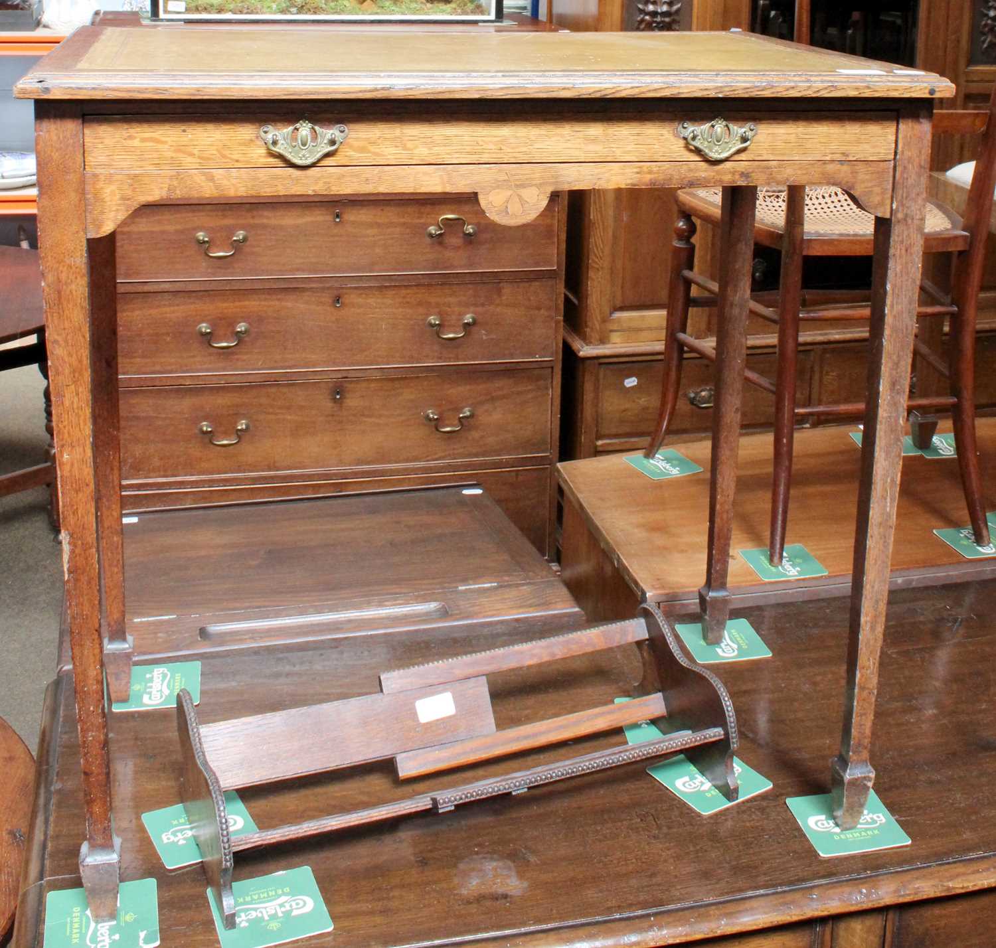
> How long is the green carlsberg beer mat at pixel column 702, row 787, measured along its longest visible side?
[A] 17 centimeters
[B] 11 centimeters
[B]
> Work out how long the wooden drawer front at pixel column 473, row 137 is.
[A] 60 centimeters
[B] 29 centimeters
[A]
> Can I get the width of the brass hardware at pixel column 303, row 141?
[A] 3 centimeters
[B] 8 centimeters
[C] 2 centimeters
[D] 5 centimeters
[B]
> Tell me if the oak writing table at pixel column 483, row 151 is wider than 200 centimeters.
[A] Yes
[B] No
[B]
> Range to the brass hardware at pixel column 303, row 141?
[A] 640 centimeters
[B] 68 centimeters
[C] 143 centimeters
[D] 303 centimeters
[C]
